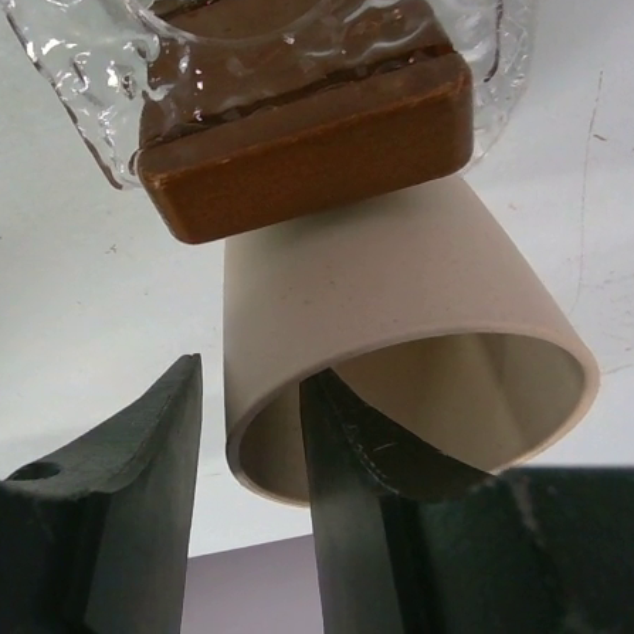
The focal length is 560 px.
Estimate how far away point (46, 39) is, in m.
0.088
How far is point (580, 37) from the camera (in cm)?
16.6
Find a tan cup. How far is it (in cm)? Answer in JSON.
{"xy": [392, 294], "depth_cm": 9.9}
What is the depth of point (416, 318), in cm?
9.4
